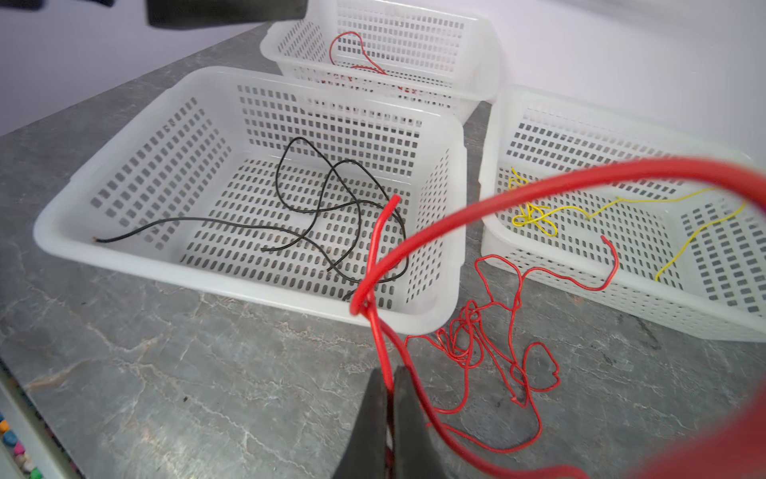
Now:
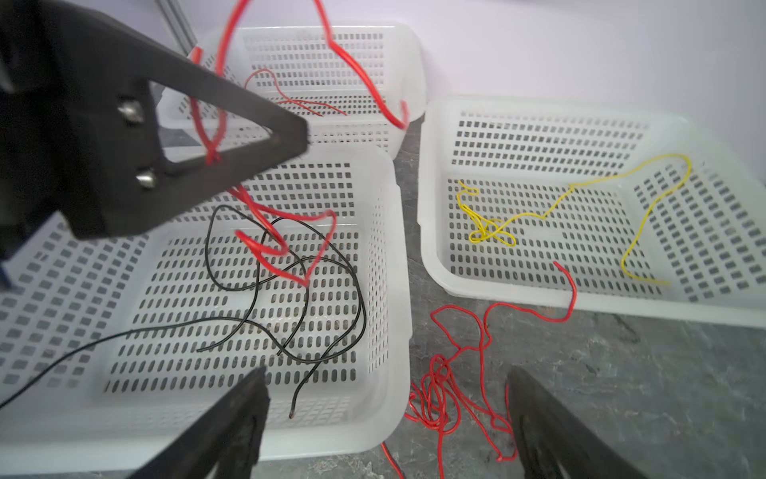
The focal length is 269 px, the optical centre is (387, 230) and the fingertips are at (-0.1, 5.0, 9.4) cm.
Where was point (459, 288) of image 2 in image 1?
[509, 238]
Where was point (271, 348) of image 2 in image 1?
[322, 264]
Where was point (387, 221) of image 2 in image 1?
[451, 175]
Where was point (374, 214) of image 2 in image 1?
[433, 174]
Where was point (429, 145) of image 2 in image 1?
[496, 124]
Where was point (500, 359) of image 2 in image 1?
[523, 328]
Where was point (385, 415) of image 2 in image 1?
[434, 312]
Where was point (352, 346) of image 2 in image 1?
[392, 280]
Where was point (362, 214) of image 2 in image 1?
[417, 176]
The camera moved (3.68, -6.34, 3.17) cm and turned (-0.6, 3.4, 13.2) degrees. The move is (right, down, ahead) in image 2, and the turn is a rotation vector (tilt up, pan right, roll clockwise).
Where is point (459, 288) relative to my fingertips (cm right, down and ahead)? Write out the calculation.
Same point in image 1: (509, 238)
Lens distortion: small
Without the rotation = (509, 238) rotated by (0.6, -3.4, -13.2) degrees = (489, 209)
Shift in y = 209 - 288 = -79 px
Pixels from centre = 209 - 230 = -21 px
Depth = (focal length · move down - pixels from centre · move ahead) / shift = (269 · (-6.34) - (-21) · 3.17) / (-79) = (-1705.46 - (-66.57)) / (-79) = -1638.89 / (-79) = 20.7 cm
Right of the camera ≈ 5.6 cm
Down from the camera ≈ 4.2 cm
Offset = (right, down, depth) - fingertips = (5.6, 4.2, 20.7) - (-0.1, 5.0, 9.4) = (5.7, -0.8, 11.3) cm
Would closing now pinch that exact spot? no
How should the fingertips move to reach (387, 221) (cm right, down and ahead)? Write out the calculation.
Same point in image 1: (451, 175)
Lens distortion: small
Without the rotation = (451, 175) rotated by (0.6, -3.4, -13.2) degrees = (420, 161)
Shift in y = 161 - 221 = -60 px
Pixels from centre = 161 - 230 = -69 px
Depth = (focal length · move down - pixels from centre · move ahead) / shift = (269 · (-6.34) - (-69) · 3.17) / (-60) = (-1705.46 - (-218.73)) / (-60) = -1486.73 / (-60) = 24.8 cm
Right of the camera = (x - centre x) · depth / focal length = (387 - 387) · 24.8 / 269 = 0.0 cm
Down from the camera = (y - centre y) · depth / focal length = (221 - 230) · 24.8 / 269 = -0.8 cm
Offset = (right, down, depth) - fingertips = (0.0, -0.8, 24.8) - (-0.1, 5.0, 9.4) = (0.1, -5.8, 15.4) cm
Would closing now pinch that exact spot? no
